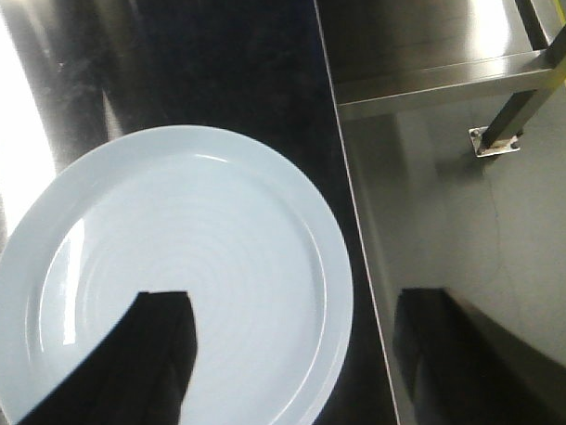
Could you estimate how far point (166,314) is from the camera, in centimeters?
9.9
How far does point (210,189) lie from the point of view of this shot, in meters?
0.261
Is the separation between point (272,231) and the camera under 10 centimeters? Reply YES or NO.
NO
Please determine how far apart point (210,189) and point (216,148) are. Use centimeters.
2.3
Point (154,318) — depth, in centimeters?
9.7
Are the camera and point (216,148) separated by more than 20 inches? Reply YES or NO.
NO
